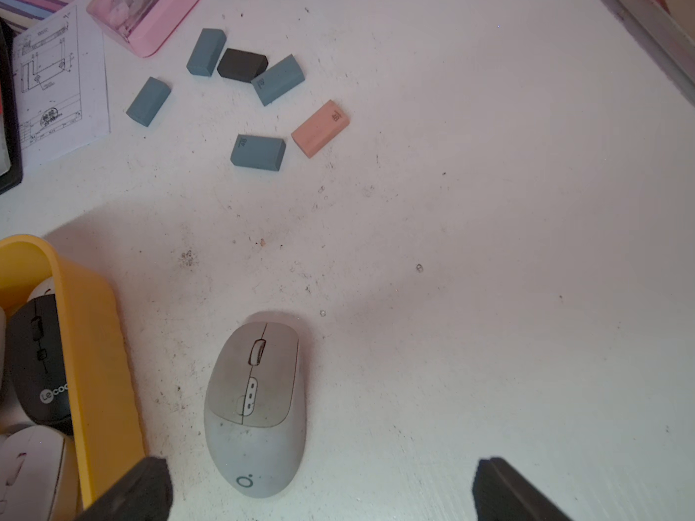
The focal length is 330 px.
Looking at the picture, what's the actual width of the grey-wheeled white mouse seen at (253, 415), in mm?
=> 65 mm or so.
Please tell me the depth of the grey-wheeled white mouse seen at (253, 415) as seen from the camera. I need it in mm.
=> I'd estimate 208 mm.
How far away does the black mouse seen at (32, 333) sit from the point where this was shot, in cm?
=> Maybe 24.4 cm.
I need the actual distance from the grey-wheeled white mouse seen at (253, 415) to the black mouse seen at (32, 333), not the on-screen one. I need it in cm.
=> Straight line: 18.0 cm.
